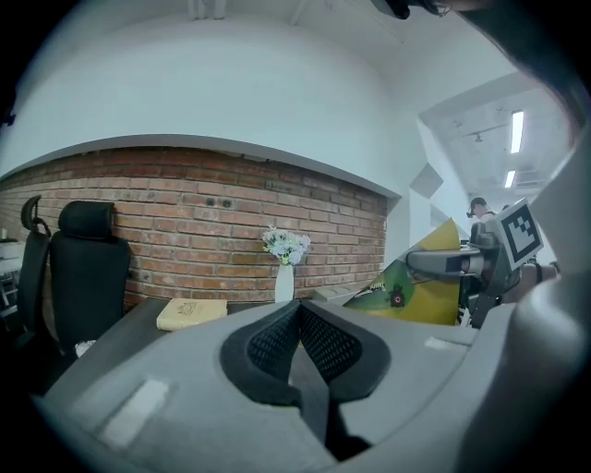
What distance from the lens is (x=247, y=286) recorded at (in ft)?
1.966

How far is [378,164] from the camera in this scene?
2.406ft

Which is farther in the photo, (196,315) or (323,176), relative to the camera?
(323,176)

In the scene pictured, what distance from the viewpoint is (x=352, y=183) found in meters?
0.835

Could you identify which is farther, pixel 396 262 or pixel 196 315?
pixel 196 315

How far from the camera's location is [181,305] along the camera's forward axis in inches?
15.24

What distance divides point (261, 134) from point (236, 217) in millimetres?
365

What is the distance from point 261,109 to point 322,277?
87.9cm

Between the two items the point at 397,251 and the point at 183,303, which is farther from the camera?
the point at 397,251

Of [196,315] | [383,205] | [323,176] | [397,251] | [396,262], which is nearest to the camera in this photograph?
[396,262]

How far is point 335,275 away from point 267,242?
0.462 meters

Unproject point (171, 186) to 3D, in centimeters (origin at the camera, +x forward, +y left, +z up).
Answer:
(46.9, 55.4, 21.2)

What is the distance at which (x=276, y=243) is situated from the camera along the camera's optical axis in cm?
50.5

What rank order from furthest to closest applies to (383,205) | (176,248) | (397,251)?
(383,205) > (397,251) > (176,248)

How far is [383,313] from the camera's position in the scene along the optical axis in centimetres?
18.1

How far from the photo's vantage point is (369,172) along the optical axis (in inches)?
27.58

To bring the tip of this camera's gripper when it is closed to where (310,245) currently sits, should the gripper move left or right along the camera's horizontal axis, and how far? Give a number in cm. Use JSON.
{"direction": "right", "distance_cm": 5.8}

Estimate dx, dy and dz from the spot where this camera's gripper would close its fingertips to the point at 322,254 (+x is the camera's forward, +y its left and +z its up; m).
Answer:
(0.640, -0.127, -0.056)

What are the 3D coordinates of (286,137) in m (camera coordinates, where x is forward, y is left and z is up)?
(0.518, 0.047, 0.411)

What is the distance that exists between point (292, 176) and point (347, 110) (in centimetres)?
56.2

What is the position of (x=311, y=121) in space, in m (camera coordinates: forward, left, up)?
(0.561, -0.065, 0.542)

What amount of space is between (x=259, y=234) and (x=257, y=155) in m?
0.354

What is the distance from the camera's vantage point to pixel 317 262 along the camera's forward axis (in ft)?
2.416

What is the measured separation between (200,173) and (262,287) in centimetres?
59.7

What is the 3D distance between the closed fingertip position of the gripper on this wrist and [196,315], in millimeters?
472

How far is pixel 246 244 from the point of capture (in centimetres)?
60.1

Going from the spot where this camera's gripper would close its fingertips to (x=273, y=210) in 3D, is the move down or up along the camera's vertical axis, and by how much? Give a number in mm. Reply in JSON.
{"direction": "up", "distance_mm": 169}
